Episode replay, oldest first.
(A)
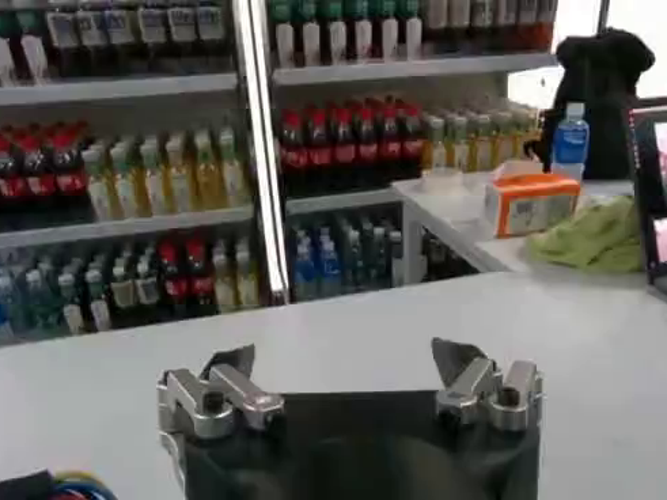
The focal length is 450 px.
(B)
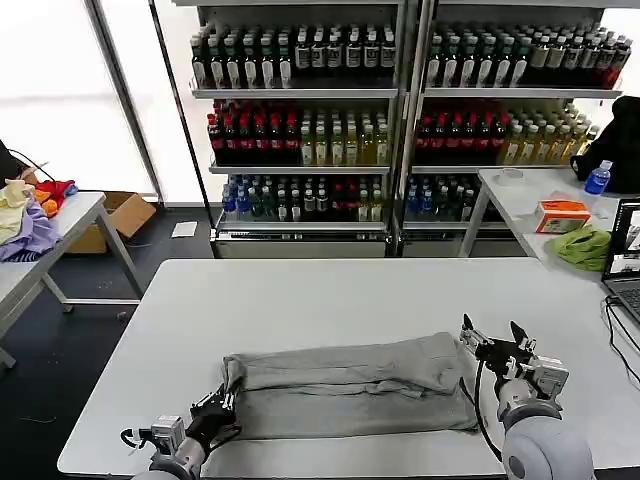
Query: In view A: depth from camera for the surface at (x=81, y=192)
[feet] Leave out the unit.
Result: 4.0
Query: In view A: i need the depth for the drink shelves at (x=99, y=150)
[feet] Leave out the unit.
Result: 4.0
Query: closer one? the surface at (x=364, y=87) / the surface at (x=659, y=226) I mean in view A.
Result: surface at (x=659, y=226)
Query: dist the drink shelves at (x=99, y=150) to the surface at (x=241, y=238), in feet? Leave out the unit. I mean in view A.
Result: 1.6
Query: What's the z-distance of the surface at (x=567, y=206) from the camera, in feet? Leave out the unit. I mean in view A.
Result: 2.6
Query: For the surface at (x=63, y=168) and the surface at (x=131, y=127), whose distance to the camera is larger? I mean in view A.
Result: surface at (x=131, y=127)
